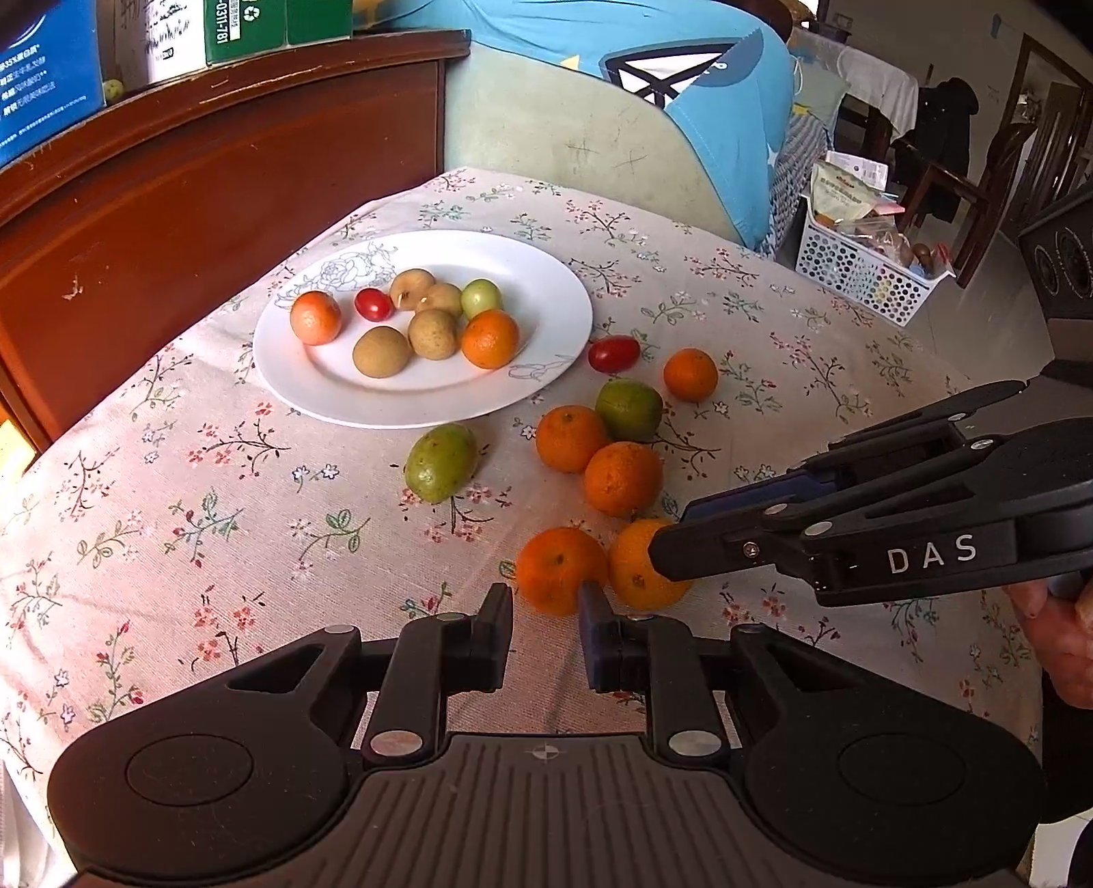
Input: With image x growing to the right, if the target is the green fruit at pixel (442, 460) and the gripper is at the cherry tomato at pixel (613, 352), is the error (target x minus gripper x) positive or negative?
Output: negative
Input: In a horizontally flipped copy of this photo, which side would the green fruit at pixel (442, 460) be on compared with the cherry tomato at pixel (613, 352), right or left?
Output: right
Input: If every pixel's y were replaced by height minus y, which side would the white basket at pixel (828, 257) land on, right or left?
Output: right
